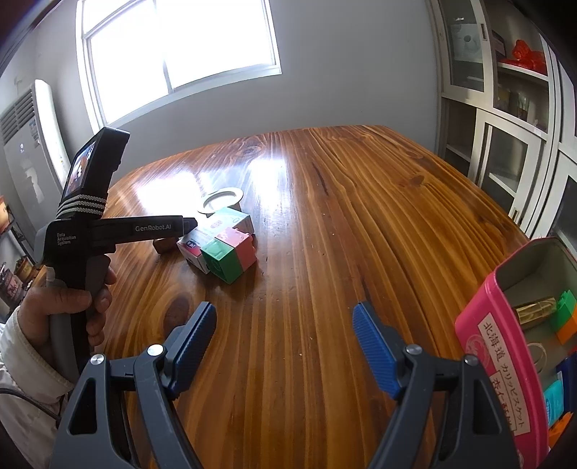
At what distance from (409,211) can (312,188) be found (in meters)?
0.143

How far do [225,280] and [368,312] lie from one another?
0.139 meters

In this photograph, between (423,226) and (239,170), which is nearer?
(423,226)

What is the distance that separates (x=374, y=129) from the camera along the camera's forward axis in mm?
578

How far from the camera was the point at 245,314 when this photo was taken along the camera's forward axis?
17.4cm

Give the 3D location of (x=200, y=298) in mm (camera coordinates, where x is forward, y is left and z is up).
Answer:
(192, 78, -48)

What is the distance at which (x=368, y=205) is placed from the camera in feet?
0.873

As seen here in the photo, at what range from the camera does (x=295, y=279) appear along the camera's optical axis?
195mm

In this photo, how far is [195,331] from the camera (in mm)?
86

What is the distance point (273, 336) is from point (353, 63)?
1.307m

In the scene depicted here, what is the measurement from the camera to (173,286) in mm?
208

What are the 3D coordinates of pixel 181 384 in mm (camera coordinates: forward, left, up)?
(64, 38, -50)

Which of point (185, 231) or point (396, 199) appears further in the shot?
point (396, 199)

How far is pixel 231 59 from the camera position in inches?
35.39

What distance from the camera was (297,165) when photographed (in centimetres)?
39.2

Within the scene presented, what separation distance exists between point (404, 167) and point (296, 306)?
0.333 meters

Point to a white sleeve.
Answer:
(31, 364)

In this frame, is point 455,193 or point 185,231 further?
point 455,193
